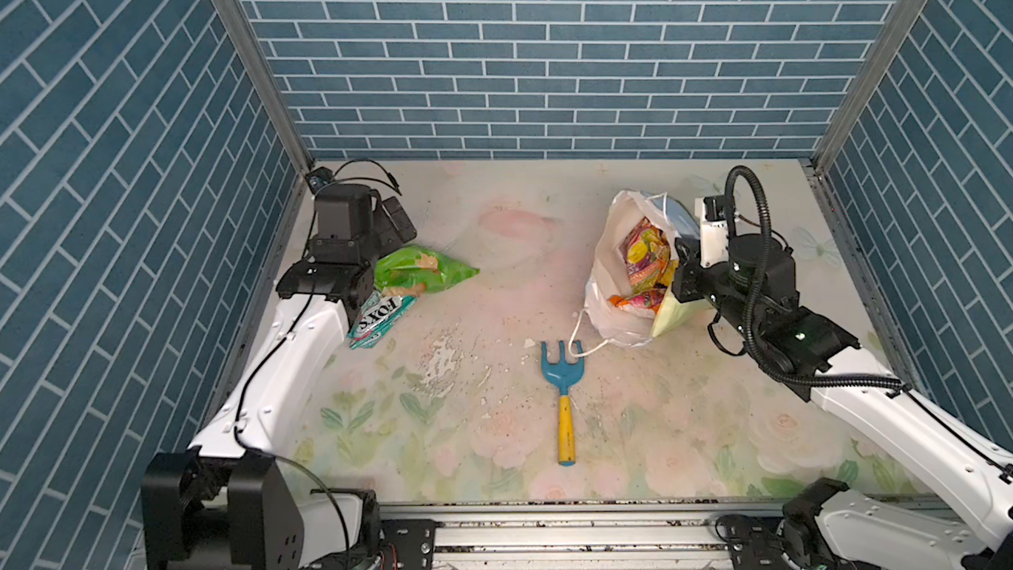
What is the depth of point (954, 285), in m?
0.877
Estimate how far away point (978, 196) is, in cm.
82.6
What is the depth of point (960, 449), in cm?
45.5
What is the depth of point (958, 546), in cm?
49.3
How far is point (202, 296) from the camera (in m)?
0.917
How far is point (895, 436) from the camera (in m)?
0.489
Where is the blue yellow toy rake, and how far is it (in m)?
(565, 373), 0.903 m
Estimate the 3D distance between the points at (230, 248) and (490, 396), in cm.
54.9
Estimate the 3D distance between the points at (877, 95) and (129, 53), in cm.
129.0
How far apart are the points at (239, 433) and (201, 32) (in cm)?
76.7
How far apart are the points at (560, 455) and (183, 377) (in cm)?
60.9
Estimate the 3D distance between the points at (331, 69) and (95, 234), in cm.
54.0
